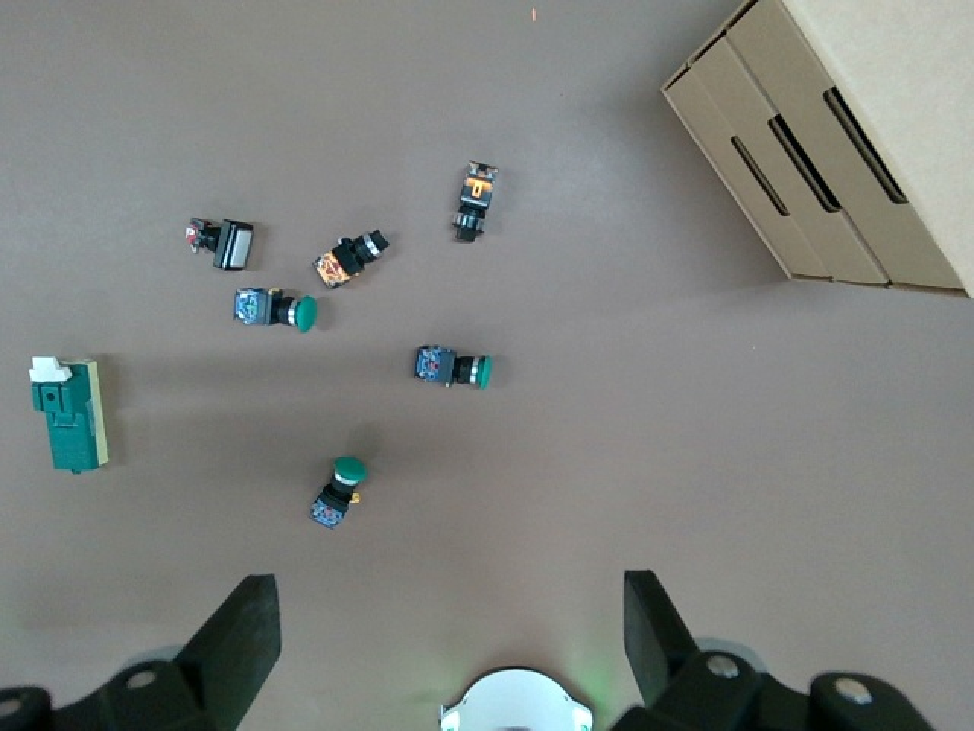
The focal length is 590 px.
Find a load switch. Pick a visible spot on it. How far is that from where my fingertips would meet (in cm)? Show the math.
Where the fingertips would meet: pixel (451, 582), depth ≈ 16.4 cm
Load switch: pixel (69, 414), depth ≈ 63.2 cm
Ahead = object depth - fingertip depth = 63.2 - 16.4 = 46.8 cm
Right of the fingertips ≈ -44.6 cm
Down from the fingertips ≈ -0.9 cm
Distance = √(ahead² + right² + down²) = √(46.8² + (-44.6)² + (-0.9)²) = 64.7 cm
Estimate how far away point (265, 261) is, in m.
0.634
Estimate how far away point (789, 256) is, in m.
0.593
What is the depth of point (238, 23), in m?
0.587
